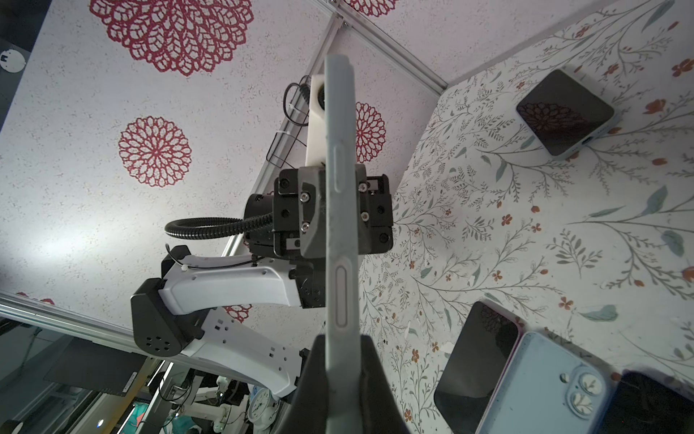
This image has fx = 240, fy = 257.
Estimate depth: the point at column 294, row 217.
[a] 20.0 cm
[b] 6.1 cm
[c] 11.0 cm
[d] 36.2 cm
a
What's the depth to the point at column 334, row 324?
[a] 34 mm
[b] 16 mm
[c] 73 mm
c
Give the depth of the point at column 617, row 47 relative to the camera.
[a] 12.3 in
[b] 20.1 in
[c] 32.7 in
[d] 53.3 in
a
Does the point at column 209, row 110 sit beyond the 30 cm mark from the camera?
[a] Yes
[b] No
a
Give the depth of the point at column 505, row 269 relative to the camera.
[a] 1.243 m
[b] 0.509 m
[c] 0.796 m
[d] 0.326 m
d
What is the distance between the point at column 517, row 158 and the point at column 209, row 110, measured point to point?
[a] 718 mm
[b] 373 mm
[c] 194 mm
a
